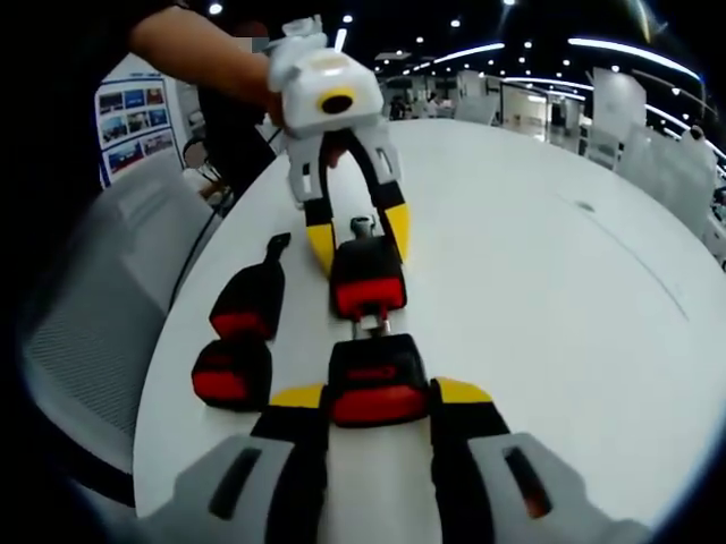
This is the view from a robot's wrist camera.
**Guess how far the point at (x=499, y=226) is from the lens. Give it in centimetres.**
24.1 cm

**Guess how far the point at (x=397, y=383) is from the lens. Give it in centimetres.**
10.2 cm

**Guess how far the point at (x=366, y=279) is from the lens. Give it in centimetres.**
15.5 cm

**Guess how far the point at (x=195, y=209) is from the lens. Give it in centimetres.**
33.3 cm

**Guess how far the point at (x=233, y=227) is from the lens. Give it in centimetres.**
34.6 cm

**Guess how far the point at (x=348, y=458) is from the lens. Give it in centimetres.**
9.8 cm

